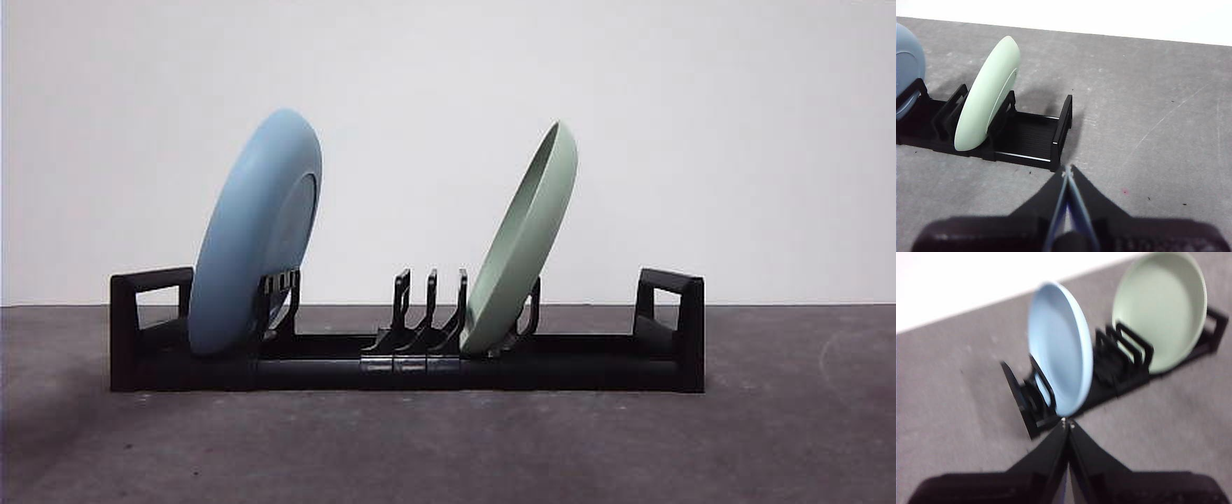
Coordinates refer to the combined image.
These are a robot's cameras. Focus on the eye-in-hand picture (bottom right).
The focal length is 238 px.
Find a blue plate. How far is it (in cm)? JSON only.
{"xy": [1060, 348], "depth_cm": 40.0}
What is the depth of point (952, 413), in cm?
44.8
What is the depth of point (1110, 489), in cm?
5.3
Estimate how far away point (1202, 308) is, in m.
0.37
